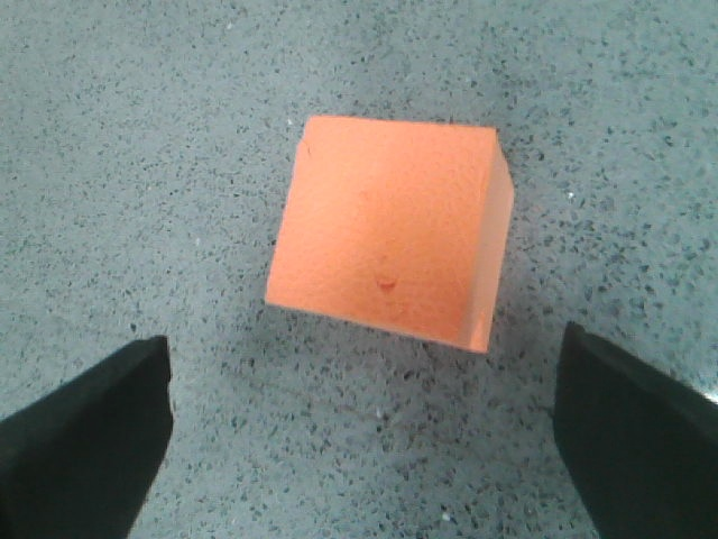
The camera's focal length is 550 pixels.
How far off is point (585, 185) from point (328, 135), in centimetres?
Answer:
9.7
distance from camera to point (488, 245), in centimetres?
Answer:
16.2
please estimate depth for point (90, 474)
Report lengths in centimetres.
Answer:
7.4
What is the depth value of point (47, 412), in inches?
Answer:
2.8
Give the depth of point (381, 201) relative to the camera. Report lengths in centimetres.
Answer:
15.6
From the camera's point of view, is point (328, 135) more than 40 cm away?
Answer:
No
